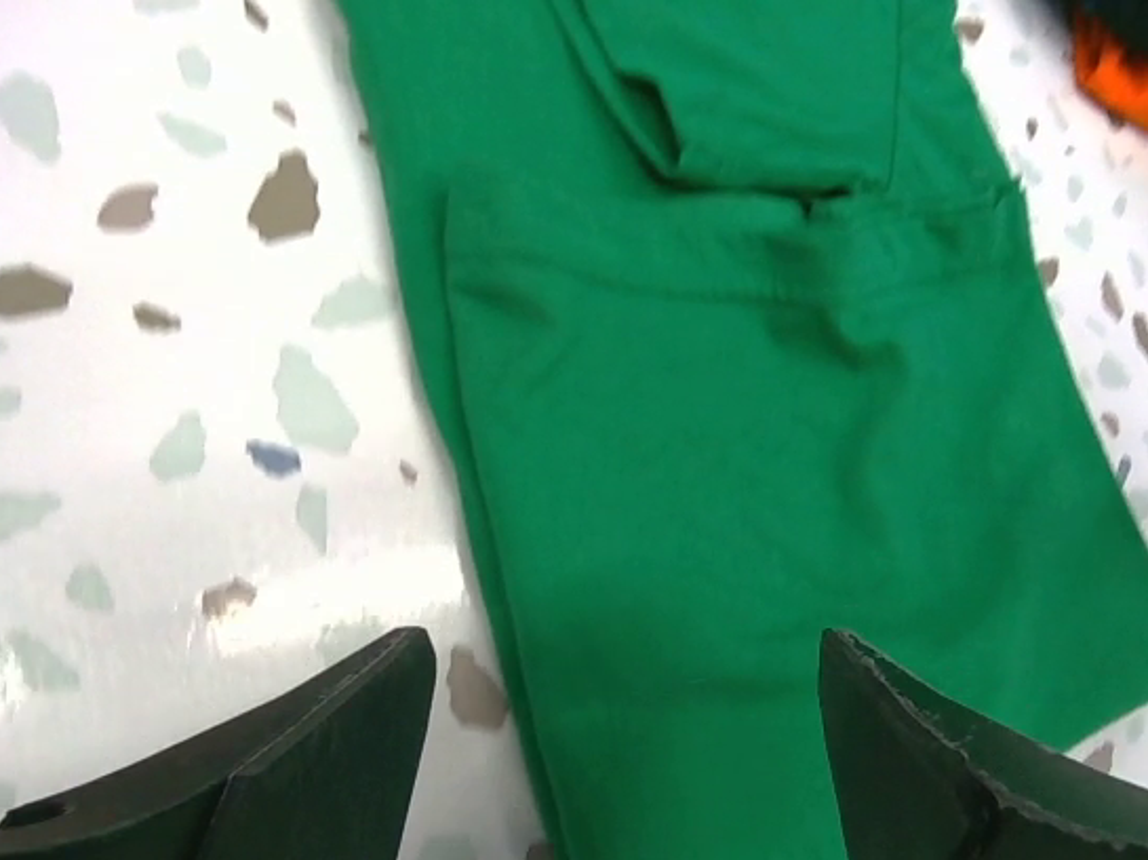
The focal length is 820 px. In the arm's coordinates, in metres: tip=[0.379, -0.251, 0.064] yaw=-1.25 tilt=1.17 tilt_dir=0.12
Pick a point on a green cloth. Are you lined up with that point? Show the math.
Green cloth: at (755, 409)
Going straight down, the gripper lands at: (547, 668)
Error right in the image ~ 0.056 m
Error up in the image ~ 0.073 m
Image right, in the arm's axes = (cos(yaw), sin(yaw)) = (cos(-1.25), sin(-1.25)) = (0.315, -0.949)
Image up, in the arm's axes = (-sin(yaw), cos(yaw)) = (0.949, 0.315)
Move = error right * image right + error up * image up = 0.056 * (0.315, -0.949) + 0.073 * (0.949, 0.315) = (0.087, -0.030) m
New position = tip + move = (0.379, -0.251) + (0.087, -0.030) = (0.466, -0.281) m
Distance to move = sqrt(0.087**2 + (-0.030)**2) = 0.092 m
Lined up (within 0.02 m)? 0.092 >= 0.02, so no
